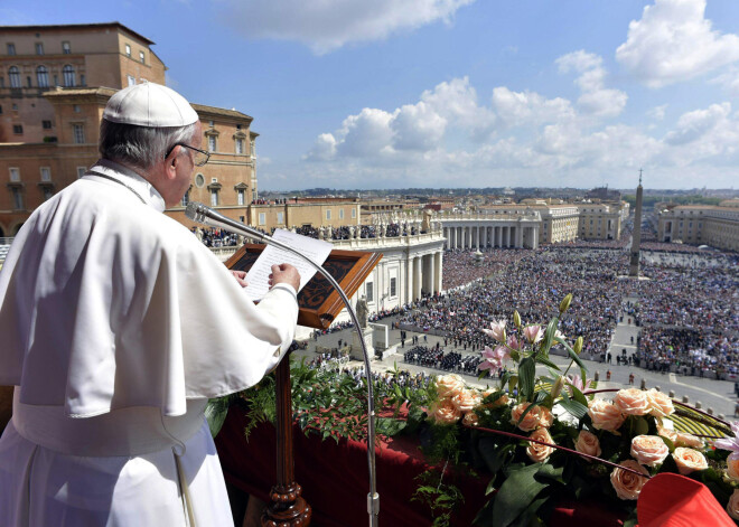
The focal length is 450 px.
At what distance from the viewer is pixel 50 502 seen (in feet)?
5.72

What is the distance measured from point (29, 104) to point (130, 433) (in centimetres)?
3589

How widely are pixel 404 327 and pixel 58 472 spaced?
29.3 m

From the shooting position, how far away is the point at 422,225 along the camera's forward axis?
41656 millimetres

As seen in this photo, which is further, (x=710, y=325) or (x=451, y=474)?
(x=710, y=325)

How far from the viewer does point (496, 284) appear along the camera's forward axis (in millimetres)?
46531

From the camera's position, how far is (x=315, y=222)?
39469mm

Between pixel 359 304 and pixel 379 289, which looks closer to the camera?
pixel 359 304

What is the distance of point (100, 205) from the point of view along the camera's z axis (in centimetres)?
161

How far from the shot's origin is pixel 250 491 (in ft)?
13.0

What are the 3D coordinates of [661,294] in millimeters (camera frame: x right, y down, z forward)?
(27743, 2982, 42938)

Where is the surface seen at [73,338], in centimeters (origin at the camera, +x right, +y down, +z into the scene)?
(-99, 25, 151)

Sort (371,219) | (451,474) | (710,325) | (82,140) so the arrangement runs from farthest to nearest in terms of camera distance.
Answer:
(371,219)
(710,325)
(82,140)
(451,474)

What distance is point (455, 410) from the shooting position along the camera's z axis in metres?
3.10

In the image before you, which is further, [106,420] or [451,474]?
[451,474]

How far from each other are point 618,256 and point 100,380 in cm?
8608

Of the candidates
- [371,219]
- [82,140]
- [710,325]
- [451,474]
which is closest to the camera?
[451,474]

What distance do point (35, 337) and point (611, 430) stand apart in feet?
9.47

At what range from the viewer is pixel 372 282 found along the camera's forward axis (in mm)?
36188

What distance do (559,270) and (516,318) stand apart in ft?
193

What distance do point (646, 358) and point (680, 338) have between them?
6.33m

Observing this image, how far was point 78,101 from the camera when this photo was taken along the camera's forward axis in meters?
26.1

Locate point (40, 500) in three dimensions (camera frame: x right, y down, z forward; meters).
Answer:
(-1.28, 0.93, 1.76)
